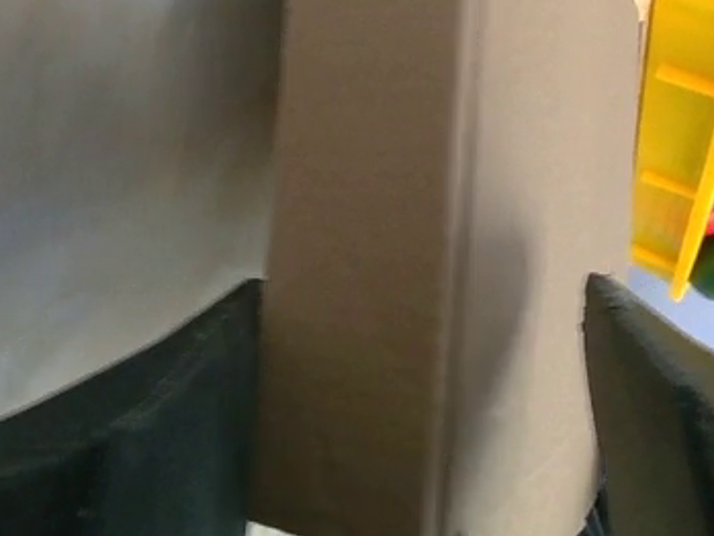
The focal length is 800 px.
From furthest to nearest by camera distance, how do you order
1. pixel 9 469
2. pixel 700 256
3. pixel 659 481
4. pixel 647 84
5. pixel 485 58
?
pixel 700 256
pixel 647 84
pixel 485 58
pixel 659 481
pixel 9 469

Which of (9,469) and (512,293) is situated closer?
(9,469)

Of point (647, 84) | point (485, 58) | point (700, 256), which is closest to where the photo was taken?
point (485, 58)

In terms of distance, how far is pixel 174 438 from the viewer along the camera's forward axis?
0.300ft

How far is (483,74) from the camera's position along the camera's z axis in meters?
0.116

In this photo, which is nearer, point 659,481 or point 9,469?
point 9,469

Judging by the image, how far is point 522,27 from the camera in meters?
0.134

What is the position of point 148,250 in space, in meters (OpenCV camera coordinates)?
(-0.039, -0.004, 0.154)

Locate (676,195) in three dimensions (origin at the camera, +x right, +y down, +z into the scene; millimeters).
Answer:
(224, -51, 543)

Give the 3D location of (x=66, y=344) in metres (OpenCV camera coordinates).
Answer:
(-0.051, 0.013, 0.148)

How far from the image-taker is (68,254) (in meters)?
0.138

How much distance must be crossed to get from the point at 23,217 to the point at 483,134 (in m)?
0.072

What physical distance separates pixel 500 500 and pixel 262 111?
0.088 meters

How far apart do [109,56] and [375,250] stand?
52mm

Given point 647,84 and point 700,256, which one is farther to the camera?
point 700,256

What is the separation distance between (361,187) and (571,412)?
0.380 feet

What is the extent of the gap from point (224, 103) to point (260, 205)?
33mm

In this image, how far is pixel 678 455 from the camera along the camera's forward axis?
0.086 m

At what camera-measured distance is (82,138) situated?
0.128 m

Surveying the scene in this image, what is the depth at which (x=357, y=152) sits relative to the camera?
116mm

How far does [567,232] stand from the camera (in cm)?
18.0

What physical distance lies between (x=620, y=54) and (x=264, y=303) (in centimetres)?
16.9

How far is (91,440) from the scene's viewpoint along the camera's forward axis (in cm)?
7.7
